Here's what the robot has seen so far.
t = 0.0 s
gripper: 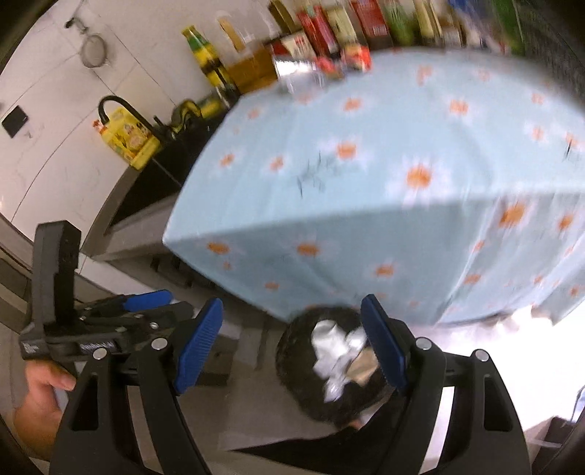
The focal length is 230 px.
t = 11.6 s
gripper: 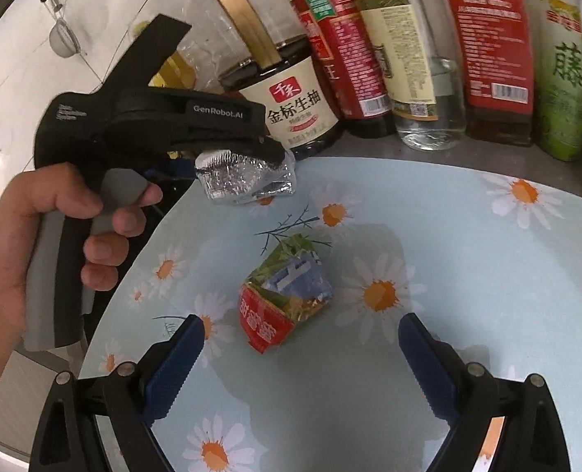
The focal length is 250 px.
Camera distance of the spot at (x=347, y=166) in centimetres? 21.7
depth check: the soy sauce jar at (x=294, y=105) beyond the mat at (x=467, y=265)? yes
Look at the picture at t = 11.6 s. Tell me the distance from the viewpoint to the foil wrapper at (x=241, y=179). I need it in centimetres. 20.5
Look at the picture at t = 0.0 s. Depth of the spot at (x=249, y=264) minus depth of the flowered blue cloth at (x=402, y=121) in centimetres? 9.6
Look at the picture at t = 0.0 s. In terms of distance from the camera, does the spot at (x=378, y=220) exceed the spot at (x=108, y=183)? no
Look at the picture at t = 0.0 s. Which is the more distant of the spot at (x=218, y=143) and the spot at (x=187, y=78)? spot at (x=187, y=78)
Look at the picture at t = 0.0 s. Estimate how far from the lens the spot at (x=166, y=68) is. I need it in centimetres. 46.5
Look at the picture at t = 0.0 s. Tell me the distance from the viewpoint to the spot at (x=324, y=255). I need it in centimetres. 23.0
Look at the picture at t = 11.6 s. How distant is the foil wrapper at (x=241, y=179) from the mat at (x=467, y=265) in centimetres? 17.8
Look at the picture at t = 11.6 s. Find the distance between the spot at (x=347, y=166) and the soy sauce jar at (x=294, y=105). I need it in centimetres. 7.3
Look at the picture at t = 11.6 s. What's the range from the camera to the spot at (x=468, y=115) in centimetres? 15.4
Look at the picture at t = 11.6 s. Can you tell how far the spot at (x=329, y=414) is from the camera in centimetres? 10.6
